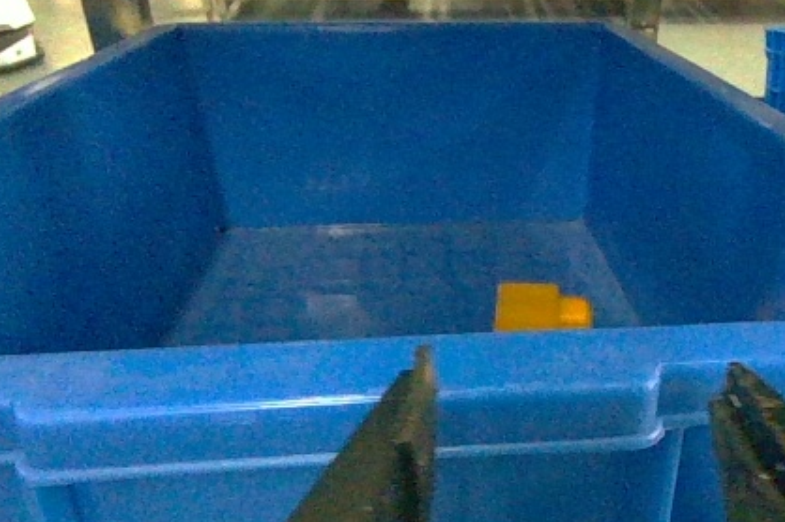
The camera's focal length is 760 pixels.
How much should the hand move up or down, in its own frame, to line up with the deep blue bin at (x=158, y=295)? down: 209 mm
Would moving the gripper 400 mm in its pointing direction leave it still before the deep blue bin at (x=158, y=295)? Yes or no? no
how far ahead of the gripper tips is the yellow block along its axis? around 265 mm
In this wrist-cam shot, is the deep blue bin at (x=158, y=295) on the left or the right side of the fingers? left
